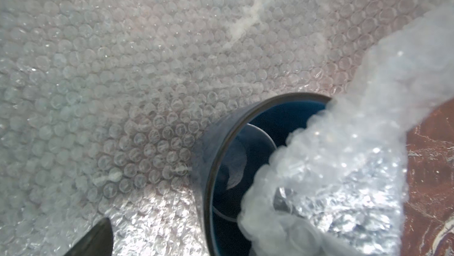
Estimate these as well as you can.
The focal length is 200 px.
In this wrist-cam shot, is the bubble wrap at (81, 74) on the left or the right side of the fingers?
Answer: left
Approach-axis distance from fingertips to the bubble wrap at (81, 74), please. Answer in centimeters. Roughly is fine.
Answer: 9
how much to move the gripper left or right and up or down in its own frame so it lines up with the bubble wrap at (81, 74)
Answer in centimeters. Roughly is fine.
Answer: left 9, then up 4
